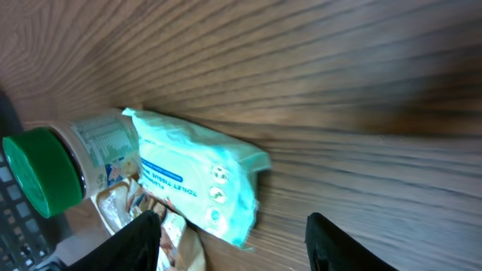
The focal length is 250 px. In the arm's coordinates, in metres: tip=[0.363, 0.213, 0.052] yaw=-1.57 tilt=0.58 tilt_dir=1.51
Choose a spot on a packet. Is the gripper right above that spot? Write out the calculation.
Packet: pixel (201, 165)
Going straight down, the gripper lands at: (296, 161)
Error right in the picture ≈ -0.053 m
Error up in the picture ≈ -0.009 m
Picture right, in the arm's axes = (cos(yaw), sin(yaw)) = (cos(-1.57), sin(-1.57)) = (0.001, -1.000)
Picture up, in the arm's axes = (-sin(yaw), cos(yaw)) = (1.000, 0.001)
Move = error right × picture right + error up × picture up = -0.053 × (0.001, -1.000) + (-0.009) × (1.000, 0.001) = (-0.009, 0.053) m
Target = tip + move = (0.363, 0.213) + (-0.009, 0.053) = (0.354, 0.266) m
Distance to move = √((-0.009)² + 0.053²) = 0.054 m
Lined up (within 0.02 m)? 0.054 ≥ 0.02, so no
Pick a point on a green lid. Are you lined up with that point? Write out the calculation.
Green lid: pixel (42, 168)
Going straight down, the gripper lands at: (296, 161)
Error right in the picture ≈ -0.141 m
Error up in the picture ≈ -0.013 m
Picture right, in the arm's axes = (cos(yaw), sin(yaw)) = (cos(-1.57), sin(-1.57)) = (0.001, -1.000)
Picture up, in the arm's axes = (-sin(yaw), cos(yaw)) = (1.000, 0.001)
Move = error right × picture right + error up × picture up = -0.141 × (0.001, -1.000) + (-0.013) × (1.000, 0.001) = (-0.013, 0.141) m
Target = tip + move = (0.363, 0.213) + (-0.013, 0.141) = (0.350, 0.354) m
Distance to move = √((-0.013)² + 0.141²) = 0.142 m
Lined up (within 0.02 m)? 0.142 ≥ 0.02, so no
